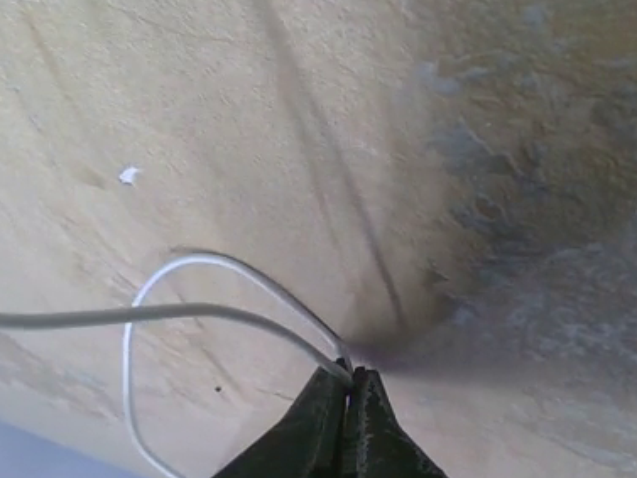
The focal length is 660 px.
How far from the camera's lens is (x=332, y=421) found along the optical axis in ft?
0.339

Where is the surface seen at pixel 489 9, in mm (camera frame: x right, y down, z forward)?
(18, -24, 69)

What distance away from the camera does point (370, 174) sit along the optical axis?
99 mm

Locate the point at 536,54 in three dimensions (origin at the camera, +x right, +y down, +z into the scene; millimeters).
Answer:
(24, -20, 71)

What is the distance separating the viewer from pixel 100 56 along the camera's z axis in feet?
0.349

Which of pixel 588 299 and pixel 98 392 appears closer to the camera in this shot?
pixel 588 299

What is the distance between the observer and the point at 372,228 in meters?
0.109

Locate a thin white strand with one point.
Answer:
(174,313)

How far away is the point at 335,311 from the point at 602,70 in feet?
0.268

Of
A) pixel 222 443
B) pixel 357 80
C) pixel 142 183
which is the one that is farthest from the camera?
pixel 222 443

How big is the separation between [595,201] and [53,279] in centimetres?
16.4

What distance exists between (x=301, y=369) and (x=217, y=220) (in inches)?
2.25

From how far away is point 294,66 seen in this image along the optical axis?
0.089 m

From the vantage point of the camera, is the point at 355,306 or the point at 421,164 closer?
the point at 421,164

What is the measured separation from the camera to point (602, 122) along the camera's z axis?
7.3 centimetres

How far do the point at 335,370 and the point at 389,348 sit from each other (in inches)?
0.60

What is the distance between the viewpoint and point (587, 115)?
0.241 feet

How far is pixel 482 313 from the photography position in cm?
11.4
